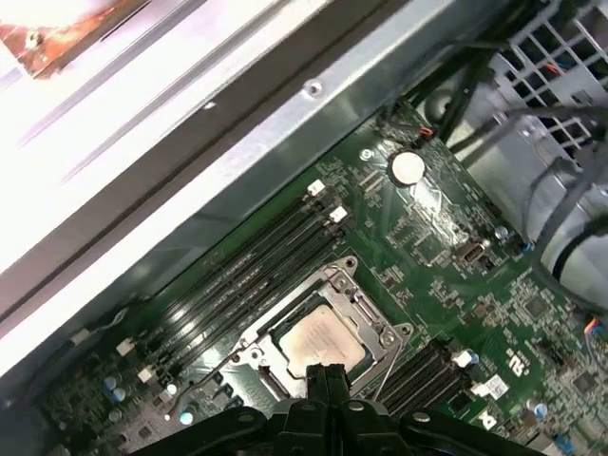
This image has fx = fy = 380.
The estimated depth of the cpu at (x=320, y=342) from the camera is 23.0 cm.
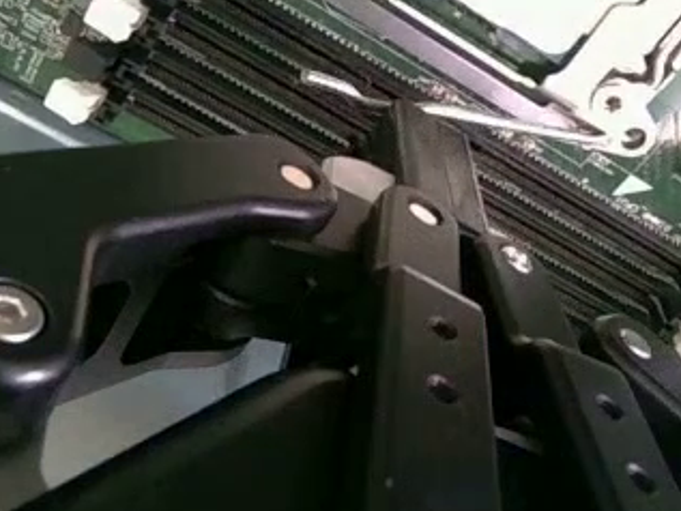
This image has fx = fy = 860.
The estimated depth of pixel (x=460, y=445) from the camera is 7.7 cm.
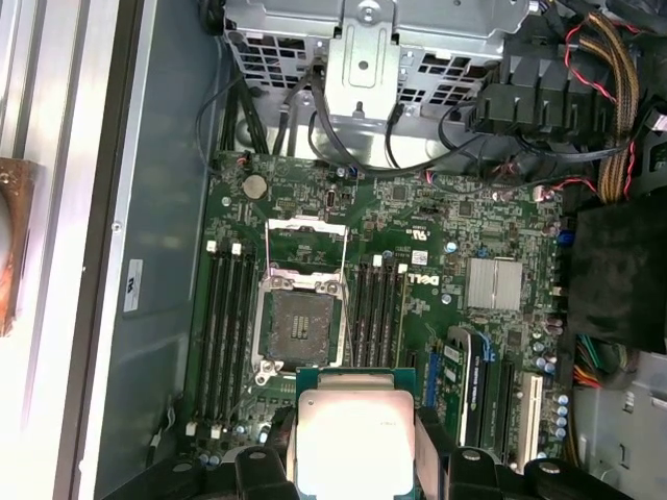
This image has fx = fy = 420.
The estimated depth of the cpu at (x=354, y=439) from the camera is 14.7 cm.
